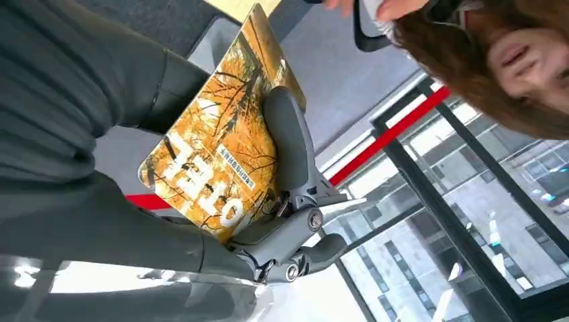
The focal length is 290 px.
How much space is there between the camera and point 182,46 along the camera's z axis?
1541 millimetres

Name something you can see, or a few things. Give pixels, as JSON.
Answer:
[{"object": "card", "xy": [217, 157]}]

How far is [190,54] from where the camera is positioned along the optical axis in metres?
1.580
